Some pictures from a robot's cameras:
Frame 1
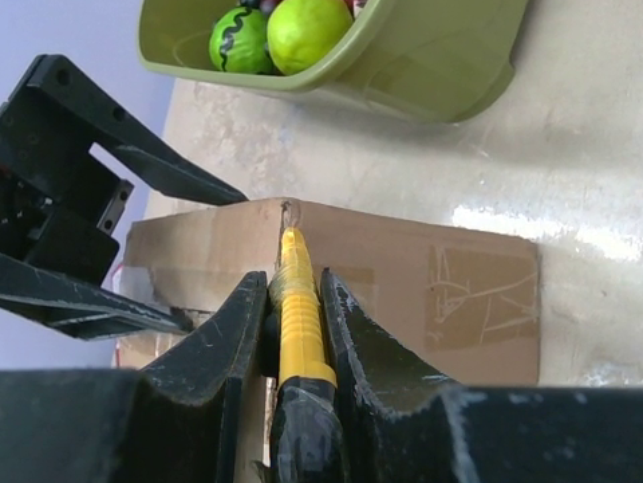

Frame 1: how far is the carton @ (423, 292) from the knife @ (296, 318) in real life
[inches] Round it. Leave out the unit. 7
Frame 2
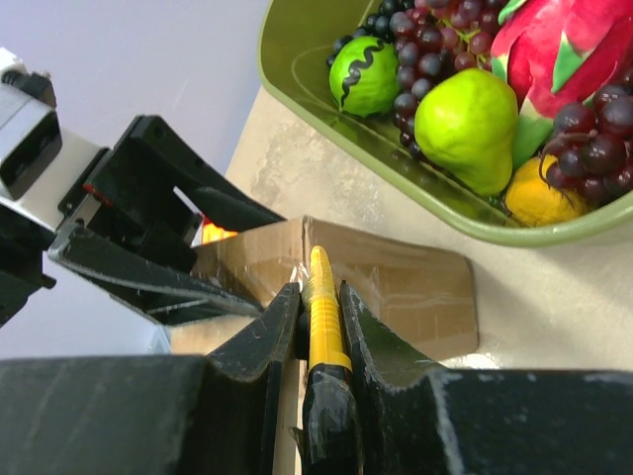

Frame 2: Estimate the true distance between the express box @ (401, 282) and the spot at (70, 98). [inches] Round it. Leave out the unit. 23
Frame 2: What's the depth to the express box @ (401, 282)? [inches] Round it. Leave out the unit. 11
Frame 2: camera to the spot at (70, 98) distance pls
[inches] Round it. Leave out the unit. 23
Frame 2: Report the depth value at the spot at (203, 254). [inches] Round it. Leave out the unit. 12
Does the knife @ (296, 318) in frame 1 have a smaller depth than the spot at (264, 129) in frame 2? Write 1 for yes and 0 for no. 1
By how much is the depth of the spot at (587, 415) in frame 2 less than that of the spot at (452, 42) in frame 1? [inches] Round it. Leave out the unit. 12
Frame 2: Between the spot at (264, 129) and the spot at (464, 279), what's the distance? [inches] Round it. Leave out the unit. 18
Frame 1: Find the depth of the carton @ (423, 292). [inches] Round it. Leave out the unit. 11
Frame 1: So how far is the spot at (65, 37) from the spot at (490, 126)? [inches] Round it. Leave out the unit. 27
